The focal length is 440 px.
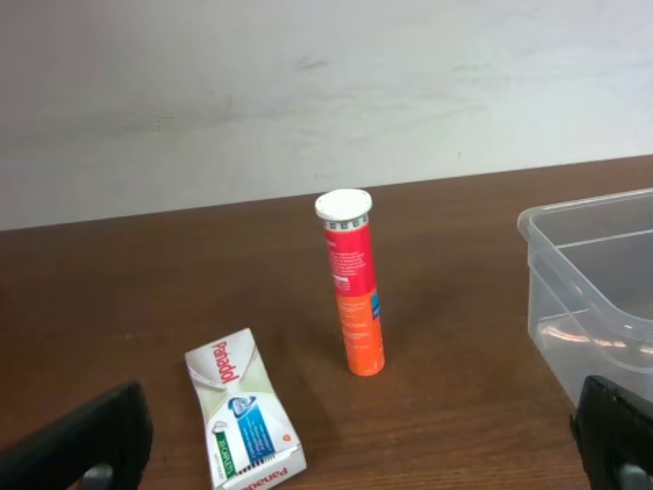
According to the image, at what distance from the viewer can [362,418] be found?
0.963ft

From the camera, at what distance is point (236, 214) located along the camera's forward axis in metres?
0.619

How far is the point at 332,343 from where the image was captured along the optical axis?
36.2 centimetres

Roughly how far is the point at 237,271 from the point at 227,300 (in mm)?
51

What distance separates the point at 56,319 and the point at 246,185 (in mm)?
289

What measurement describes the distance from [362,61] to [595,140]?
1.125 ft

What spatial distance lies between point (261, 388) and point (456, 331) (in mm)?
160

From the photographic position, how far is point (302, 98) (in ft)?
1.912

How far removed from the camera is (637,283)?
32.2 centimetres

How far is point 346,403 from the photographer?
1.008 ft

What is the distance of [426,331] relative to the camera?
0.356 metres

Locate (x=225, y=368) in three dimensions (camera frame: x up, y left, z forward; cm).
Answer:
(-8.6, 7.0, 31.4)

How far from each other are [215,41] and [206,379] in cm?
42.4

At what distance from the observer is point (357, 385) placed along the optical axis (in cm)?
31.9

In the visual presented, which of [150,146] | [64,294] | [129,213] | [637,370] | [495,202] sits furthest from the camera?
[129,213]

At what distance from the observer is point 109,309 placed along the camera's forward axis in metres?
0.460

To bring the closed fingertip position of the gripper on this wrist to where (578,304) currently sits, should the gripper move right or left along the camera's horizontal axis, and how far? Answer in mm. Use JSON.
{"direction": "right", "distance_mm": 126}

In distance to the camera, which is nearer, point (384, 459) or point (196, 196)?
point (384, 459)

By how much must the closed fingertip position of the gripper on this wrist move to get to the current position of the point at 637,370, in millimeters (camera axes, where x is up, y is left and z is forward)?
(-29, -147, 110)

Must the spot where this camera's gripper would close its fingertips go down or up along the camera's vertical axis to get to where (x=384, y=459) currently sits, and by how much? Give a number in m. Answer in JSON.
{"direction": "down", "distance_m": 0.096}

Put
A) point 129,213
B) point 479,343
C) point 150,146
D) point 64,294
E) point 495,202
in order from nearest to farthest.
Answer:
point 479,343, point 64,294, point 495,202, point 150,146, point 129,213

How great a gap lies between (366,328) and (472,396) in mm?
86

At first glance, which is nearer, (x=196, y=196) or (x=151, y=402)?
(x=151, y=402)

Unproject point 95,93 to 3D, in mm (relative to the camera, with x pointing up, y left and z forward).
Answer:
(195, 294, 593)

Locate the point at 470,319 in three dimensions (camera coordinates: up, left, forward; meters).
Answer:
(-0.062, -0.120, 0.360)

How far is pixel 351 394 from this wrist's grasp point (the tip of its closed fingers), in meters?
0.231

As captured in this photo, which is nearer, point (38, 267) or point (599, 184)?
point (599, 184)
